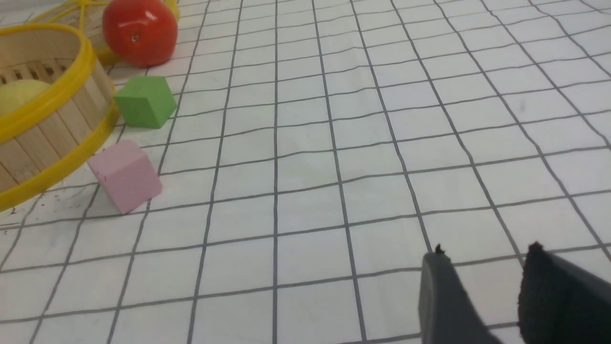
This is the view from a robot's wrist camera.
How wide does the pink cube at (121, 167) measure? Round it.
4 centimetres
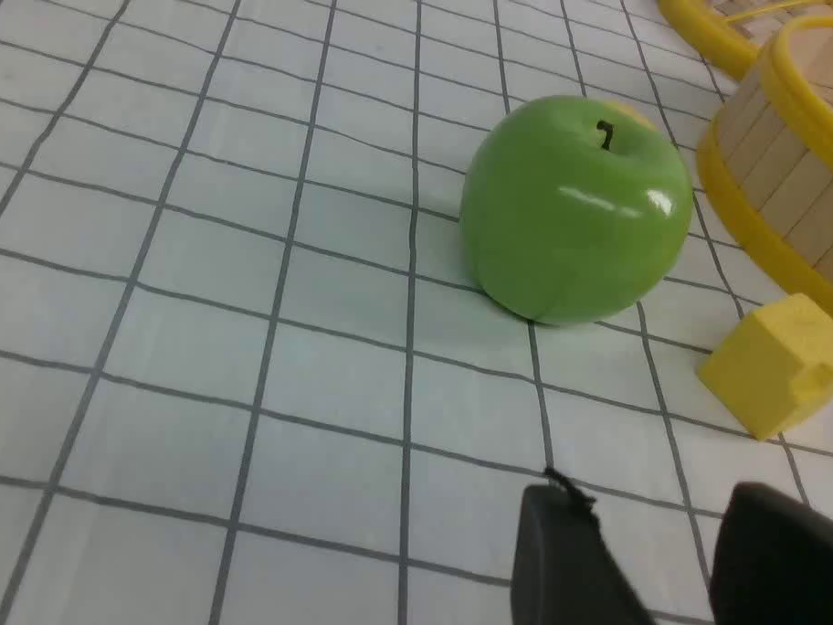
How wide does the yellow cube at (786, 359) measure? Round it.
5 centimetres
